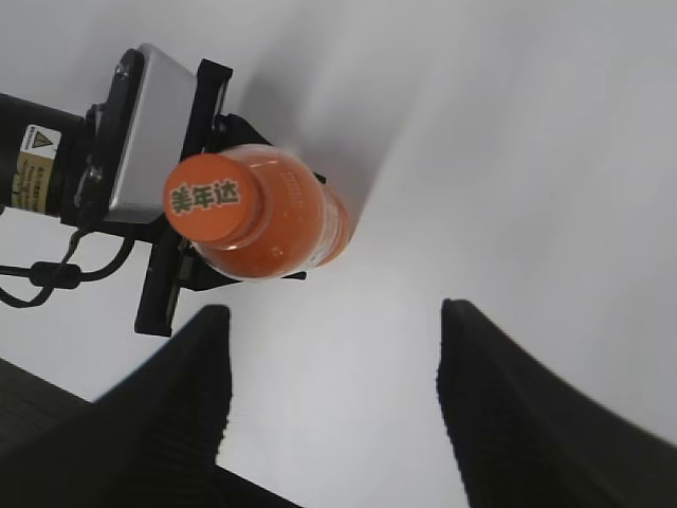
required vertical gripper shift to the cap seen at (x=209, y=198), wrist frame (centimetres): up by 1.6
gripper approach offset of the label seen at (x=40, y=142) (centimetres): 15.5
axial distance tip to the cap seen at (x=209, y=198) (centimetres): 5.6
